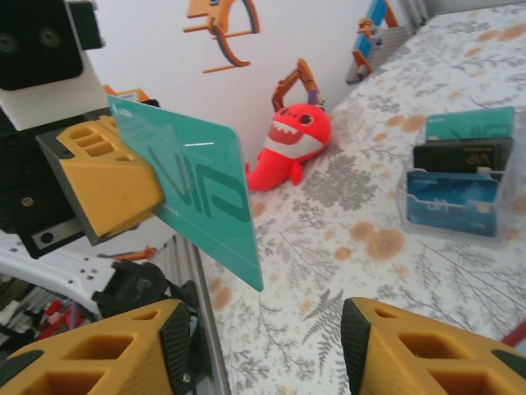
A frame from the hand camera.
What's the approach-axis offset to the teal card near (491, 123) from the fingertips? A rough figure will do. About 25 cm, forward only.
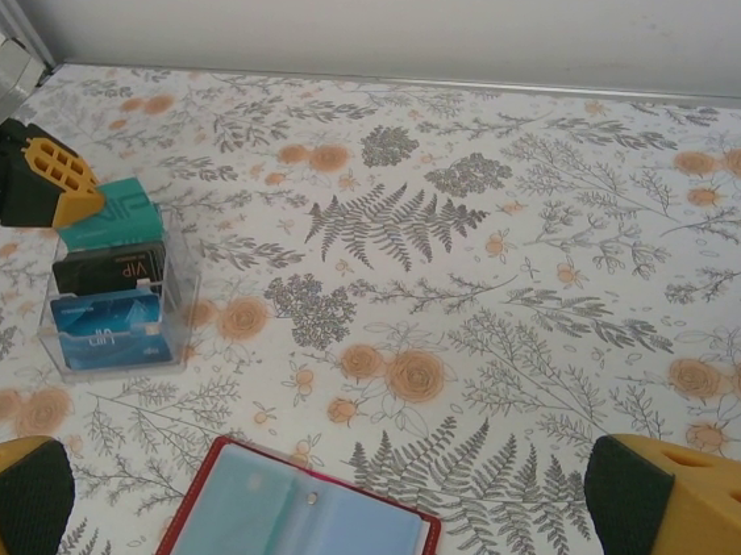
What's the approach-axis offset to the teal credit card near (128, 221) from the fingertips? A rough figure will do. About 32 cm, forward only.
